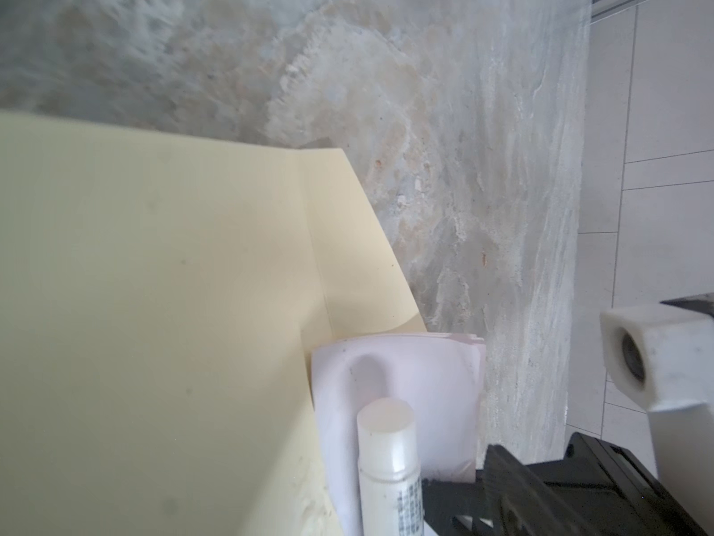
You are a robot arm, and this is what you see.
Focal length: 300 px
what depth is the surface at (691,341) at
8.8 cm.

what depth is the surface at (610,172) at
46.8 cm.

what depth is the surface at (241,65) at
9.3 cm.

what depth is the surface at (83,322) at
7.0 cm.

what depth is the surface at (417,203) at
15.6 cm.

